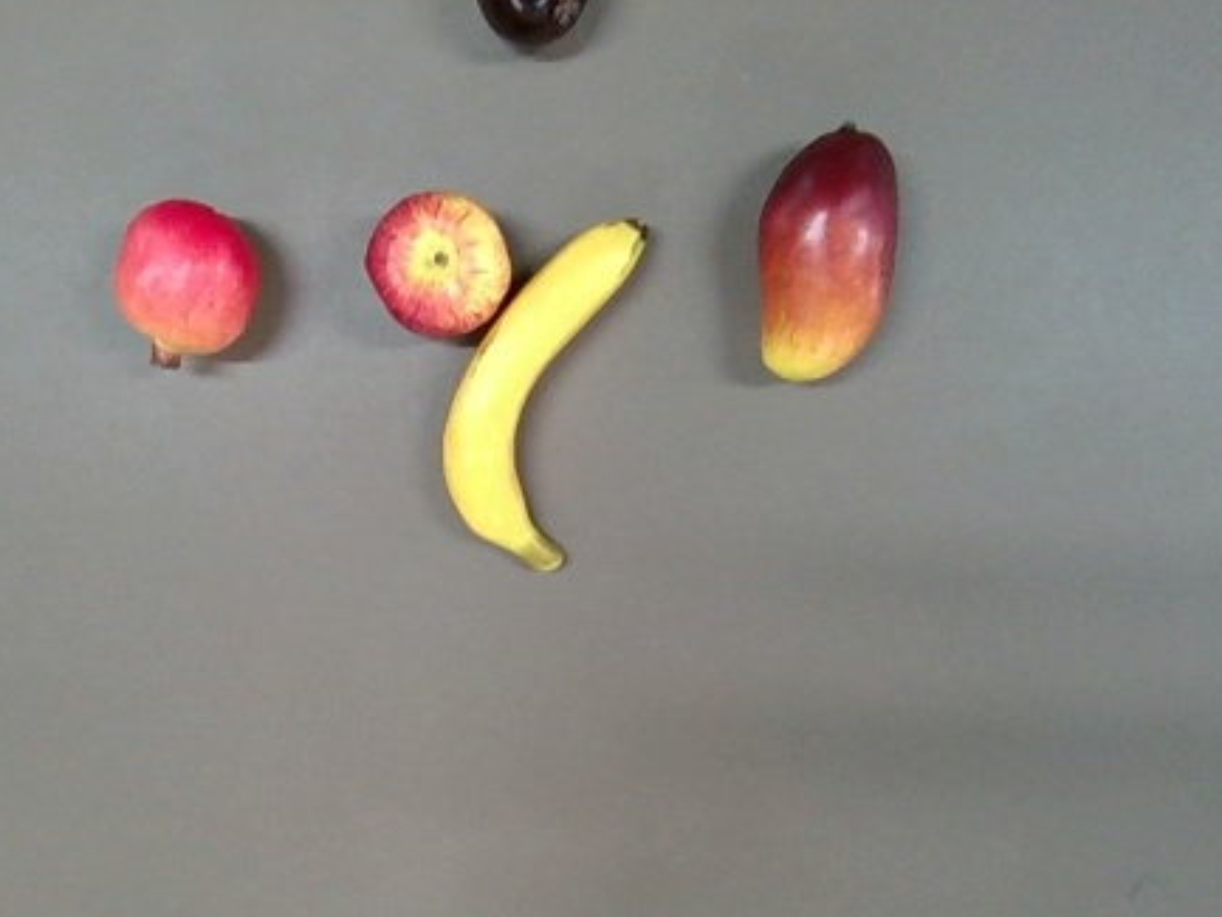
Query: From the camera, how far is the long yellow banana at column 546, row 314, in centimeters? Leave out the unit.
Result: 56.8
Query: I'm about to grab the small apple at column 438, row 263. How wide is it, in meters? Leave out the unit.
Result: 0.069
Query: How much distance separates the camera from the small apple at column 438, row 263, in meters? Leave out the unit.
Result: 0.546
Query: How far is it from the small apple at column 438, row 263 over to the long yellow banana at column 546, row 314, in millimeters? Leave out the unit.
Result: 63
